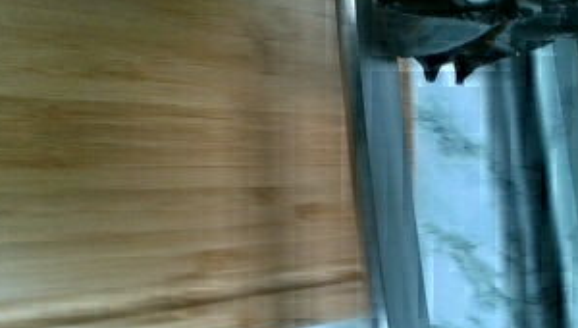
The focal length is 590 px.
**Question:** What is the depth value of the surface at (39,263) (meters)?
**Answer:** 0.182 m

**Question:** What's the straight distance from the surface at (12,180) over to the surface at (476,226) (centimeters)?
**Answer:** 21.9 cm

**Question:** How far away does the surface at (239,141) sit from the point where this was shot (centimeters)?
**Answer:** 22.2 cm

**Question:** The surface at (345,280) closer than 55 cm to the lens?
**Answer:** yes

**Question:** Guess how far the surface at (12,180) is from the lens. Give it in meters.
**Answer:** 0.182 m

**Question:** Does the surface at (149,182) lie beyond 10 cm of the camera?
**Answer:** yes

